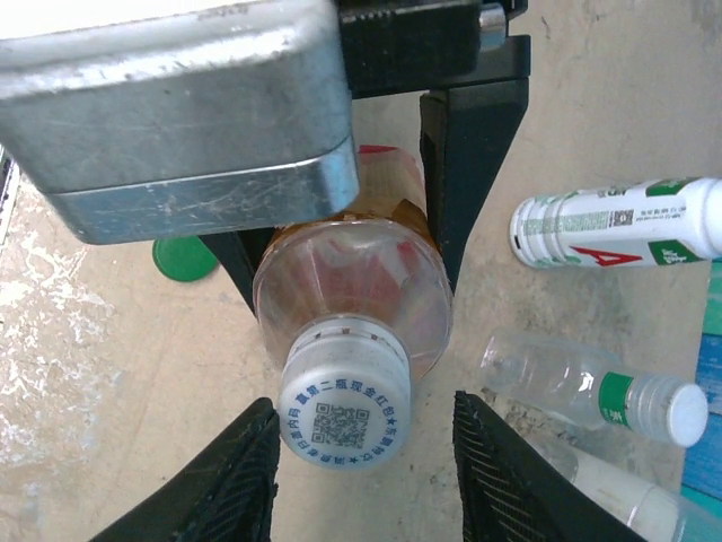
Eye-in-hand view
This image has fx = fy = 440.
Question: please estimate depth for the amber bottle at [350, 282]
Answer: 129 mm

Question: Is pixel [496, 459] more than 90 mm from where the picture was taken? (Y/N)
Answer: N

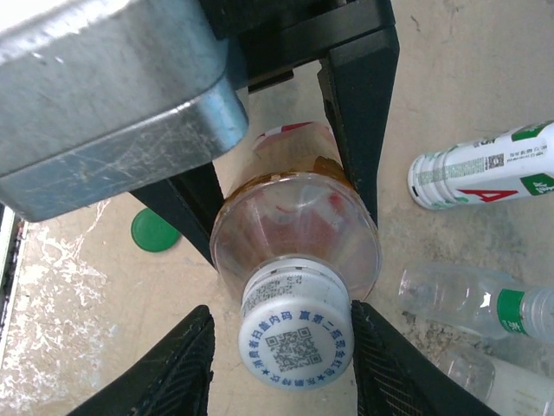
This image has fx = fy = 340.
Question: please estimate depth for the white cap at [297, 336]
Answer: 85 mm

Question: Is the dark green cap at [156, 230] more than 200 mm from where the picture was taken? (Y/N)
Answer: Y

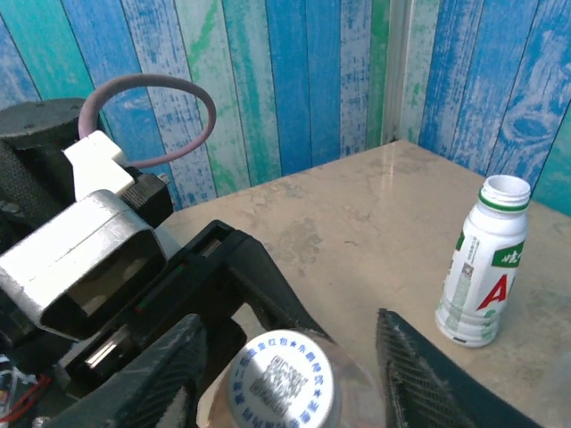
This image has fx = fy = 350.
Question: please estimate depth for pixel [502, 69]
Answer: 612 mm

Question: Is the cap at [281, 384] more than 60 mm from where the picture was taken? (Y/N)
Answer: Y

